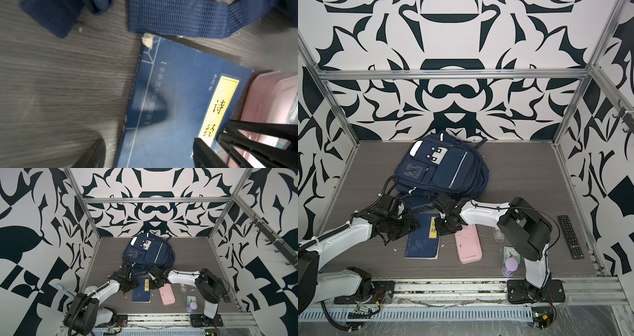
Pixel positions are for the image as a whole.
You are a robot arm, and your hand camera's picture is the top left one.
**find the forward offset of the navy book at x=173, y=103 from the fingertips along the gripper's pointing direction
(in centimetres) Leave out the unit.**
1.8

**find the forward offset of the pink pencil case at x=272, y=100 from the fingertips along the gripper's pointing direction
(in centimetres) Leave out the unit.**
5.9

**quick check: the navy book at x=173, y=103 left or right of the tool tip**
right

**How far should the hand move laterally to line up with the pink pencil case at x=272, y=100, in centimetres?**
right by 15.4

